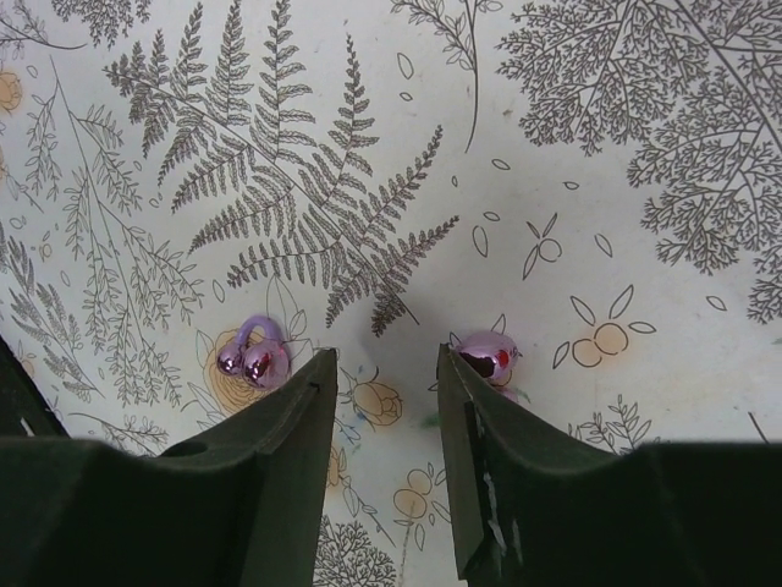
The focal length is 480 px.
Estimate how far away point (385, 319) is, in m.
0.166
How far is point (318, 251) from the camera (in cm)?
17.1
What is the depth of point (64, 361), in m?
0.232
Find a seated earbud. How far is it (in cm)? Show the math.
Pixel: (262, 363)
Edges: (247, 379), (271, 320)
Size in pixels = sqrt((271 - 247)^2 + (379 - 320)^2) = 64 px
Actual size ≈ 2.3 cm
Distance from the camera = focal length * actual size / size in pixels = 480 * 2.3 / 64 = 17.2 cm
